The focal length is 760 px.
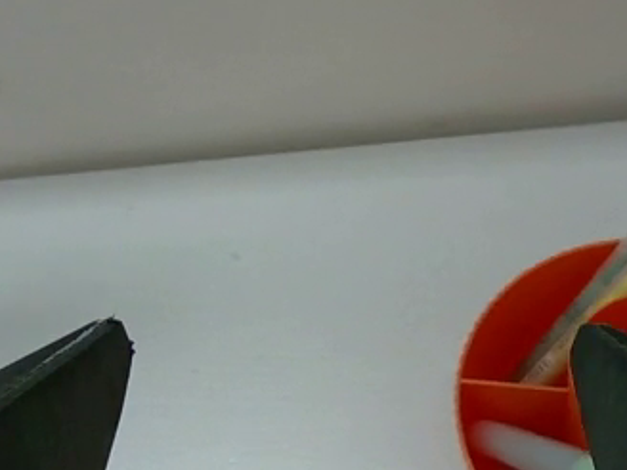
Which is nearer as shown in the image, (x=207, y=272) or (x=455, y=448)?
(x=455, y=448)

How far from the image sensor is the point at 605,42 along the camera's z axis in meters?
0.443

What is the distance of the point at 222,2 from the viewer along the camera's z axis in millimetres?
450

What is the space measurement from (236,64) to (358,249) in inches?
5.64

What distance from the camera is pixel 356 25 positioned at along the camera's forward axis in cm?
45.2

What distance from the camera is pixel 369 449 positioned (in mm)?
385

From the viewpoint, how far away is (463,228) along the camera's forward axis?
45.7 cm

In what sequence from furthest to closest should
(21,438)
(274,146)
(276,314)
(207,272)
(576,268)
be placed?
(274,146), (207,272), (276,314), (576,268), (21,438)

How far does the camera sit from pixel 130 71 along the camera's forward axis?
50.1cm

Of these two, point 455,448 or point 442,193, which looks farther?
point 442,193

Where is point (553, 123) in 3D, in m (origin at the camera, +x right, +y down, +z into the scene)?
(0.161, -0.075, 0.496)

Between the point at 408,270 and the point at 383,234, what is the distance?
0.033 meters

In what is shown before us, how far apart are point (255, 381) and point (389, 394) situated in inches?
3.06

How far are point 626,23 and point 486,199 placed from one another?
5.15 inches

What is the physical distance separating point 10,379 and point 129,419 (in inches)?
13.20

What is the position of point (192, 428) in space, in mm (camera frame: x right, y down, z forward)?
(-66, 107, 418)

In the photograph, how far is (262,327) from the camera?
0.448 metres

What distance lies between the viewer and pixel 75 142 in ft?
1.844

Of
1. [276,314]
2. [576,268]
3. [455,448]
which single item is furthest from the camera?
[276,314]

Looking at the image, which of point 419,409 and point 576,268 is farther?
point 419,409

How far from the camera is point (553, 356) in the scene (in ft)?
0.989

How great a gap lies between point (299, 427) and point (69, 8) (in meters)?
0.286

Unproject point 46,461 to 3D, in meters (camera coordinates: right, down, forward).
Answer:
(-0.040, 0.034, 0.115)
